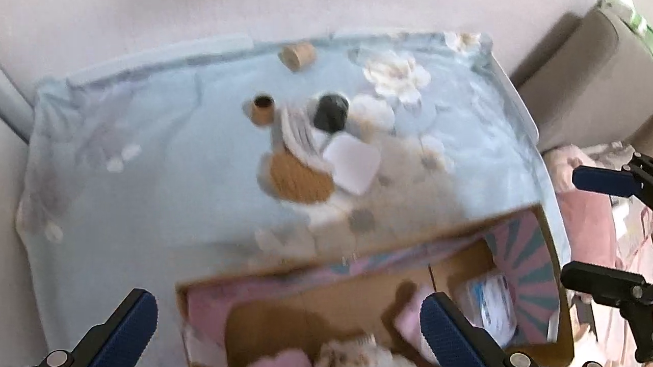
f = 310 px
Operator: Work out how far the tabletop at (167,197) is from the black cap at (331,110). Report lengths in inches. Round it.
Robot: 8
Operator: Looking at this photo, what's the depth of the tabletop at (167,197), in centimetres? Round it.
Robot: 32
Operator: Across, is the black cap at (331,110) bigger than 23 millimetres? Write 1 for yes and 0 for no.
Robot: 1
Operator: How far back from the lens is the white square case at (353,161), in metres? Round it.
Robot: 0.33
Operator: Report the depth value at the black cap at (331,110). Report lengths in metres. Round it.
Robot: 0.32
